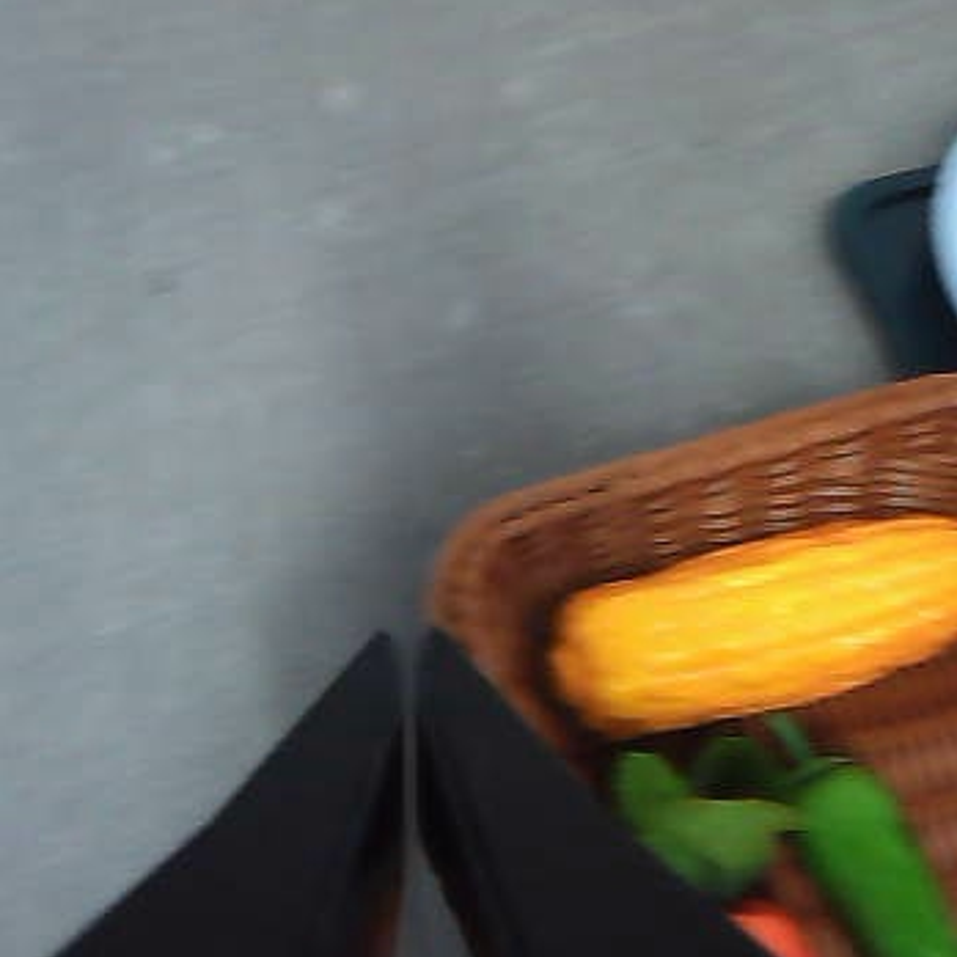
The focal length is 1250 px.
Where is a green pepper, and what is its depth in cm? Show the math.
Position in the image: (864, 856)
Opposite edges: (823, 891), (916, 844)
Size in pixels = sqrt((916 - 823)^2 + (891 - 844)^2) = 104 px
Physical size: about 2.7 cm
Depth = focal length * physical size / size in pixels = 1250 * 2.7 / 104 = 32.5 cm
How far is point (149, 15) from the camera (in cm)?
64.5
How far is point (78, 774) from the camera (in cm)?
41.5
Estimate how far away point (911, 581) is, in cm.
35.9
